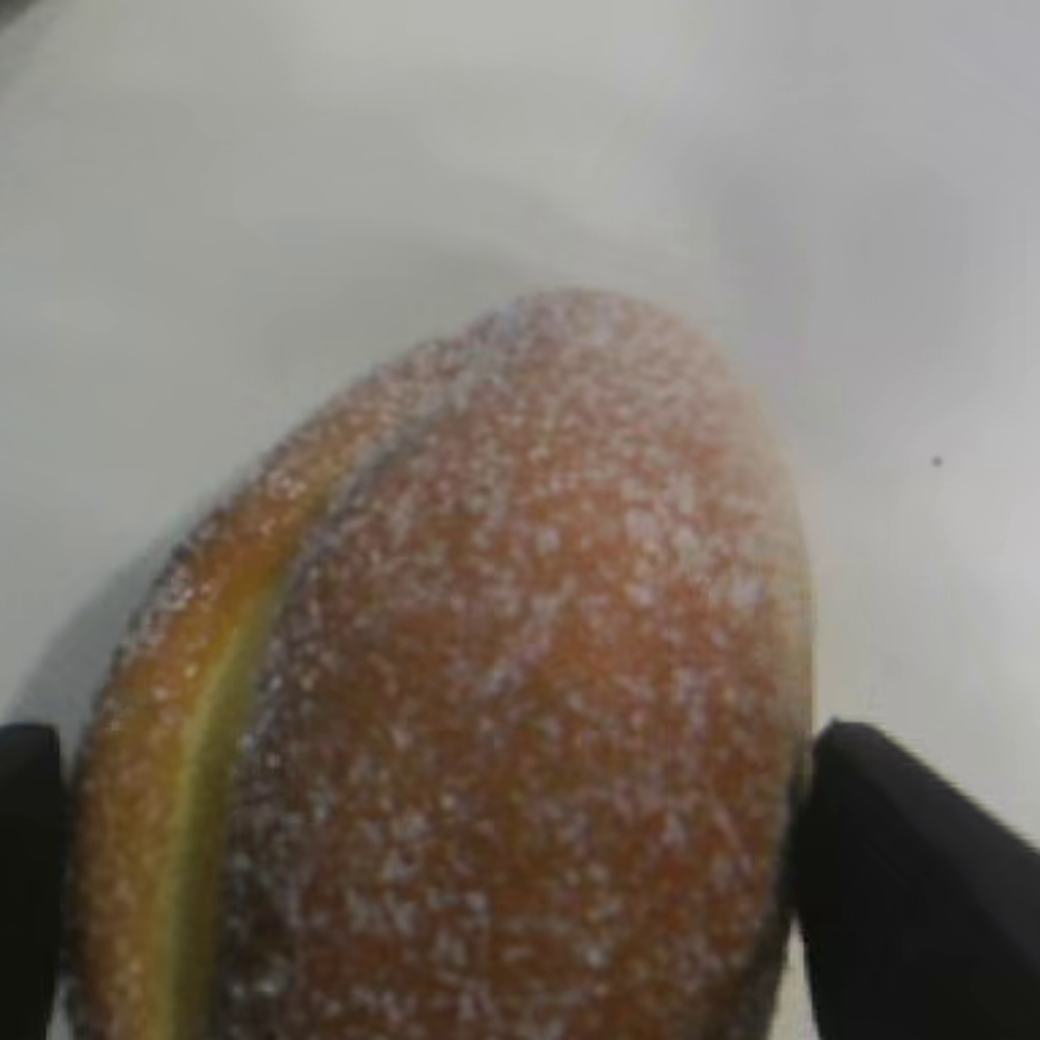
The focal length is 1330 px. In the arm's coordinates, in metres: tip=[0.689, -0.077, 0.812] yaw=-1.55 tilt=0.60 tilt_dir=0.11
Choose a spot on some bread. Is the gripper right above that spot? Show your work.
Bread: pixel (446, 750)
Spot straight below the gripper: (435, 821)
Gap right in the image ~ 0.001 m
Gap up in the image ~ 0.005 m
Image right, in the arm's axes = (cos(yaw), sin(yaw)) = (cos(-1.55), sin(-1.55)) = (0.021, -1.000)
Image up, in the arm's axes = (-sin(yaw), cos(yaw)) = (1.000, 0.021)
Move = gap right * image right + gap up * image up = 0.001 * (0.021, -1.000) + 0.005 * (1.000, 0.021) = (0.005, -0.001) m
Goal = tip + move = (0.689, -0.077) + (0.005, -0.001) = (0.694, -0.078) m
Length of the move = sqrt(0.005**2 + (-0.001)**2) = 0.005 m
Lined up (within 0.02 m)? 0.005 < 0.02, so yes
